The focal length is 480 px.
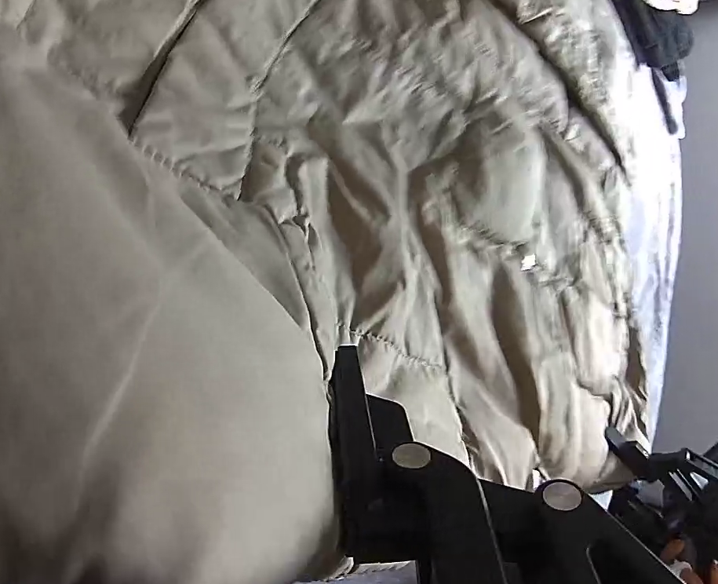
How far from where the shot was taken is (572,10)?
12.27 inches

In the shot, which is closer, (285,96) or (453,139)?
(285,96)

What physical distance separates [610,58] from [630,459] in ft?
1.131

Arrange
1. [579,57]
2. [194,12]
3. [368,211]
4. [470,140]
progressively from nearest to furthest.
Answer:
[194,12] < [368,211] < [470,140] < [579,57]

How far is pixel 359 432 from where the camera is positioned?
3.68 inches

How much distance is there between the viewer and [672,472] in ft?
0.946

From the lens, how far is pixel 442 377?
19.7cm

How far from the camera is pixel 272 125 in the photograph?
16.1 cm

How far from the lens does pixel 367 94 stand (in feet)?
0.627

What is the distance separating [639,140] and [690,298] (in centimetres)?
76.9

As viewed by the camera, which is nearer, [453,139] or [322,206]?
[322,206]

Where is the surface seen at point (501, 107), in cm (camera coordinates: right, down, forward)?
(7.9, -9.7, 23.7)

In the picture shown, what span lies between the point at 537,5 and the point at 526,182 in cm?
15.4

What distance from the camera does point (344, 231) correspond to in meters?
0.174

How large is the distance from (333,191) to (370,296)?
0.041m

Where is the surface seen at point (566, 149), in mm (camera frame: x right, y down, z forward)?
(156, -101, 322)

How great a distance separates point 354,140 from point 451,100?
68mm

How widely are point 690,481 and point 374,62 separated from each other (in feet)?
1.123

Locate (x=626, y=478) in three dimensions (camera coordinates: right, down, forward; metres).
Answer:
(0.208, 0.150, 0.312)

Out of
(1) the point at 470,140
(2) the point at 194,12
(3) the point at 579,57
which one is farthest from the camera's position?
(3) the point at 579,57

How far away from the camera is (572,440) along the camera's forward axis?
25.0 centimetres

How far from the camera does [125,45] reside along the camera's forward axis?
12.6 centimetres

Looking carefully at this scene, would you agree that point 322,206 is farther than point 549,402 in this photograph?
No
